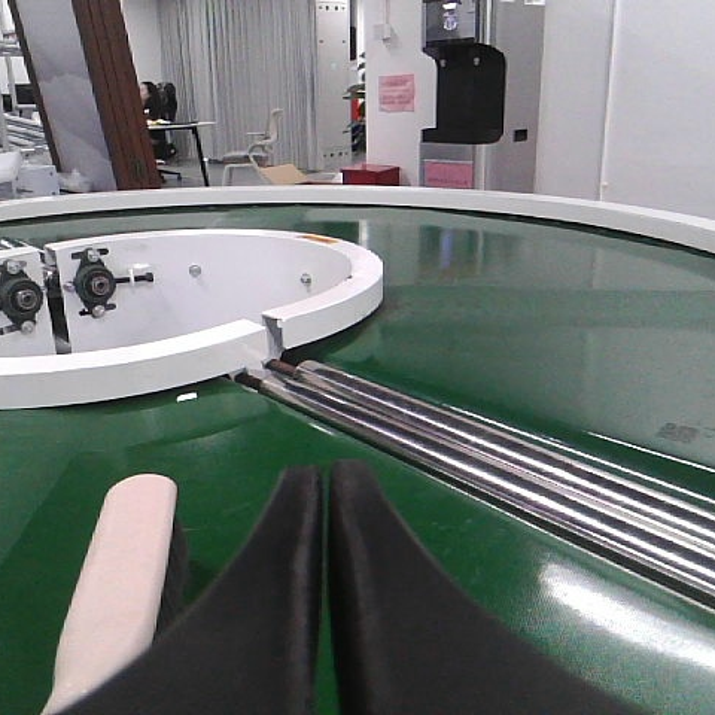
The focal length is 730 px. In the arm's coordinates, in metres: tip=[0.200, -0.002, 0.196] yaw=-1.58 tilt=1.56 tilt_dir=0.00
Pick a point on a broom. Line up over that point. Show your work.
Broom: pixel (125, 583)
Going straight down, the gripper lands: below the image
Error right in the image ~ -0.084 m
Error up in the image ~ 0.154 m
Image right, in the arm's axes = (cos(yaw), sin(yaw)) = (cos(-1.58), sin(-1.58)) = (-0.009, -1.000)
Image up, in the arm's axes = (-sin(yaw), cos(yaw)) = (1.000, -0.009)
Move = error right * image right + error up * image up = -0.084 * (-0.009, -1.000) + 0.154 * (1.000, -0.009) = (0.155, 0.083) m
New position = tip + move = (0.200, -0.002) + (0.155, 0.083) = (0.355, 0.081) m
Length of the move = sqrt(0.155**2 + 0.083**2) = 0.176 m
Lined up before the move (within 0.02 m)? 0.176 >= 0.02, so no
